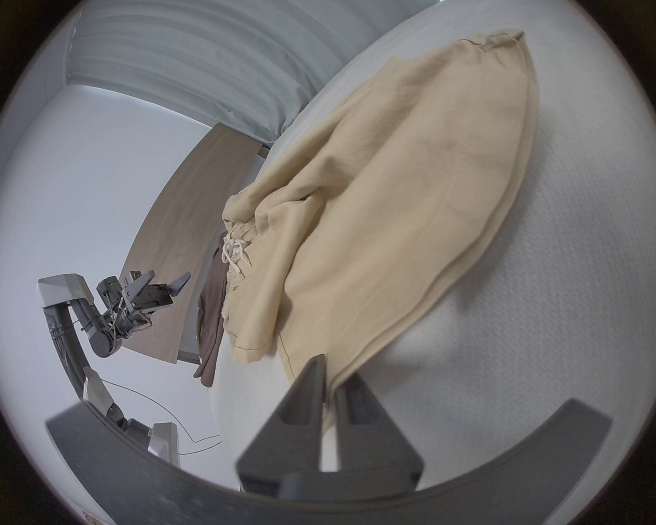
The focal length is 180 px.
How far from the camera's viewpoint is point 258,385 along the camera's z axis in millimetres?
150

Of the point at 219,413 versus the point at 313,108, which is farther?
the point at 313,108

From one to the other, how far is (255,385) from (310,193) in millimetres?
196

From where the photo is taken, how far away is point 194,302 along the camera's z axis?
73.2 centimetres

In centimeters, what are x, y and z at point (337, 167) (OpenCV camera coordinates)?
(0.7, -6.5, 11.1)

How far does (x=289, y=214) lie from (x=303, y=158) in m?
0.053

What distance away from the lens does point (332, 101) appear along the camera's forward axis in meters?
0.330

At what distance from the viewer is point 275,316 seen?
14.1 cm

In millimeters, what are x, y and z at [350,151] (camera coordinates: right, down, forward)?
(14, -68, 97)

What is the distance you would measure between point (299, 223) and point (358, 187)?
0.061 meters

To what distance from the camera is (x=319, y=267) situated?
0.111 metres

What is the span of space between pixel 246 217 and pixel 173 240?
79.2 centimetres

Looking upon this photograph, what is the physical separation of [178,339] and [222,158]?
1086 millimetres

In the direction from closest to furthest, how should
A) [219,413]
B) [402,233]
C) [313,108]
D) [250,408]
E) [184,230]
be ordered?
[402,233] → [250,408] → [219,413] → [313,108] → [184,230]

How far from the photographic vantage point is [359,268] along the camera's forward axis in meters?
0.098

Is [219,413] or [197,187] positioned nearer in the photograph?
[219,413]

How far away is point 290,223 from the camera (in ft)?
0.459

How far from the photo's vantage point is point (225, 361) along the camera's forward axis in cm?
27.0

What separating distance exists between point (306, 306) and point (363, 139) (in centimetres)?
11.4

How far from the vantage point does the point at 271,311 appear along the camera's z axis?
0.137 metres

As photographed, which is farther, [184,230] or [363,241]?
[184,230]

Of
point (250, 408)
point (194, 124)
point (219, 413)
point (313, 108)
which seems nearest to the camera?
point (250, 408)

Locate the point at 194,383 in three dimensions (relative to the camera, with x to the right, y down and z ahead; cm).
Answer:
(-68.9, 62.1, 66.9)
